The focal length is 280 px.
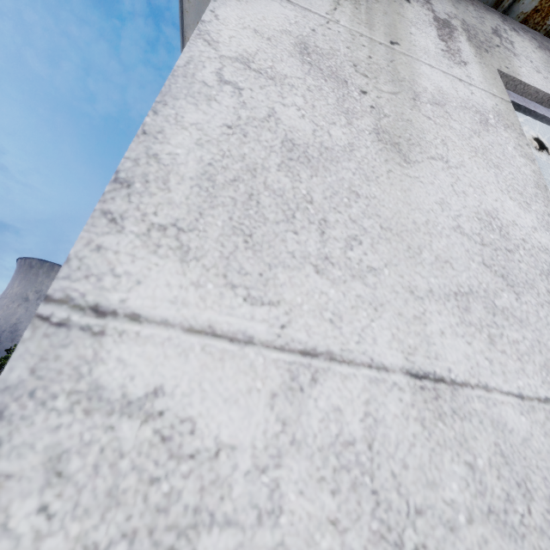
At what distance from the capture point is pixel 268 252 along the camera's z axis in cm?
60

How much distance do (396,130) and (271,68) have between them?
463 mm

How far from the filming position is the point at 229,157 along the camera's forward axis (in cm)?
68

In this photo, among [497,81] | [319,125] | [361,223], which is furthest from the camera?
[497,81]

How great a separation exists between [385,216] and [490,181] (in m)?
0.54

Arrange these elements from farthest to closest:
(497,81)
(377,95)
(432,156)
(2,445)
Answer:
(497,81) > (377,95) > (432,156) > (2,445)

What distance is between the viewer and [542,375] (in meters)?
0.67

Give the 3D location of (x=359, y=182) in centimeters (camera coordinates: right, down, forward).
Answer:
(24, -26, 78)

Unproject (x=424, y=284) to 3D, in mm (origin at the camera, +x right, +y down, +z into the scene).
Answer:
(370, 25, 683)

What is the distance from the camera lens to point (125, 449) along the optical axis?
1.29 feet

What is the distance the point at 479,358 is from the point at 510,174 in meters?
0.81

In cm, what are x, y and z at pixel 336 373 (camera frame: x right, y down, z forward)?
(12, 19, 53)

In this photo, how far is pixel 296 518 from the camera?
41 cm

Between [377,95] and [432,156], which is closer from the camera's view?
[432,156]

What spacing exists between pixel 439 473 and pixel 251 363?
40 cm

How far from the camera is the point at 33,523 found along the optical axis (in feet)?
1.11

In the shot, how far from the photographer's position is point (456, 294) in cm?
70

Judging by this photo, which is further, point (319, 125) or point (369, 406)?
point (319, 125)

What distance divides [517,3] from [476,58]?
1.09 m

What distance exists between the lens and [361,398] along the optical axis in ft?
1.70

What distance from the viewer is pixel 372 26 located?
1249mm

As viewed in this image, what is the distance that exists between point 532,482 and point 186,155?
3.28ft

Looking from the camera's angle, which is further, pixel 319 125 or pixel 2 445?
pixel 319 125
